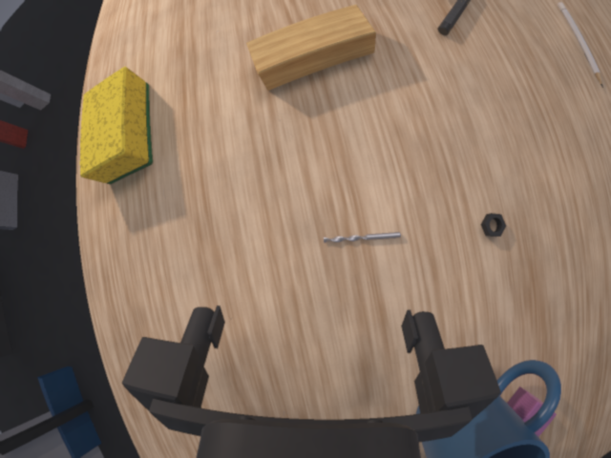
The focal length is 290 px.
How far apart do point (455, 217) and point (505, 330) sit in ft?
0.322

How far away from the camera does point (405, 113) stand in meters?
0.198

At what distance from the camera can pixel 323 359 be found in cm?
19.8

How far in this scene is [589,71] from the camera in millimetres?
167

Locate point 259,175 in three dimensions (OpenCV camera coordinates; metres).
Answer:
(-0.034, -0.040, 0.213)

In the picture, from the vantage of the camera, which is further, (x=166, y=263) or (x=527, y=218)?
(x=166, y=263)

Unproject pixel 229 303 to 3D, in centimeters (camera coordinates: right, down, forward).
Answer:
(-5.8, 5.7, 21.1)

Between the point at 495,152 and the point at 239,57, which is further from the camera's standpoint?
the point at 239,57

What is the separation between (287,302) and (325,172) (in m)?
0.097

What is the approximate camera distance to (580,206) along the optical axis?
0.556ft

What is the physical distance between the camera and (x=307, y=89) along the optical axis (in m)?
0.211

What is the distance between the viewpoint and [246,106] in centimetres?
21.8

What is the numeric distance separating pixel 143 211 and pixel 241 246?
3.93 inches

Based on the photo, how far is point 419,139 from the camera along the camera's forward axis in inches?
7.71

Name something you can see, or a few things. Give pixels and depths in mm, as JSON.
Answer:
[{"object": "nut", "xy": [498, 221], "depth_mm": 179}, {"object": "pencil", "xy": [452, 16], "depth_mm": 185}, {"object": "sponge", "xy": [115, 128], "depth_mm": 193}, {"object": "mug", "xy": [503, 423], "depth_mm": 109}, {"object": "block", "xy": [312, 46], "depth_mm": 183}]

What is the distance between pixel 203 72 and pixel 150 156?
89 mm

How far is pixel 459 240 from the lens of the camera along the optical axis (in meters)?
0.188
